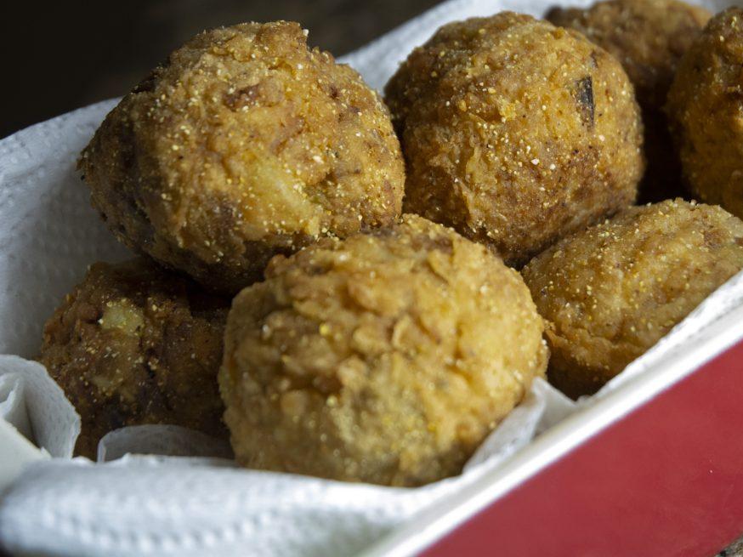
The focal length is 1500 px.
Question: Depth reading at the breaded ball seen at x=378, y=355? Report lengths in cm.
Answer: 22.4

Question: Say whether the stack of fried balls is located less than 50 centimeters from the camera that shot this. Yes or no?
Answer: yes

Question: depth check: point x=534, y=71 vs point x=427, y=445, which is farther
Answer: point x=534, y=71

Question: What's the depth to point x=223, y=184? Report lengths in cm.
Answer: 24.2

